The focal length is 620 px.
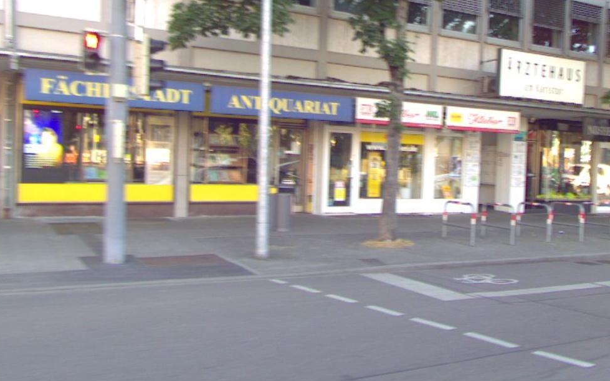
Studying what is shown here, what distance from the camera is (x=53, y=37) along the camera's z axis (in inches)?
505

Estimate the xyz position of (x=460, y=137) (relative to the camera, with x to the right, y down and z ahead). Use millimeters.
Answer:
(4687, -1531, 18550)

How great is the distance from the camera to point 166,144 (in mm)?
13989

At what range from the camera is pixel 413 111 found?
15.1m

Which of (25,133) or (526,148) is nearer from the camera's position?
(25,133)

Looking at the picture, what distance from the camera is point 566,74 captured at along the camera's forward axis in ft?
56.7

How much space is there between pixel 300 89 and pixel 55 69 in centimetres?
504

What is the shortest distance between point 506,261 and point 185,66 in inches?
273

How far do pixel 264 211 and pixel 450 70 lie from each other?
985 centimetres

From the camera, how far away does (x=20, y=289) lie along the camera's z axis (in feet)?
23.6

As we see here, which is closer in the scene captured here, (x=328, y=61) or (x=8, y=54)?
(x=8, y=54)

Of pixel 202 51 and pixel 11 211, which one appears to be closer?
pixel 11 211

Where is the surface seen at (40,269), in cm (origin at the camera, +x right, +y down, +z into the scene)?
(-348, 100, 824)

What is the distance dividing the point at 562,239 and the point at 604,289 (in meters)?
5.17

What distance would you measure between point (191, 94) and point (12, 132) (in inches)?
144

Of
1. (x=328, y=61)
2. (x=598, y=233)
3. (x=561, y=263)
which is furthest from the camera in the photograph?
(x=328, y=61)

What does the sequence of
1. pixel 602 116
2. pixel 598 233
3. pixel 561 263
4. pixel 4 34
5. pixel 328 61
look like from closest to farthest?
pixel 561 263
pixel 4 34
pixel 598 233
pixel 328 61
pixel 602 116

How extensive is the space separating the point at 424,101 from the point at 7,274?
10.5 m

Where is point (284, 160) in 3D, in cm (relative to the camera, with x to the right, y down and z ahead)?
(-55, -81, 1711)

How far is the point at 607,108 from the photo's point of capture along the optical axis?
17.9 metres

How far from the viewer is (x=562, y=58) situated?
17132mm

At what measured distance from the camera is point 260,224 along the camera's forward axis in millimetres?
9748

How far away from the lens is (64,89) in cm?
1143
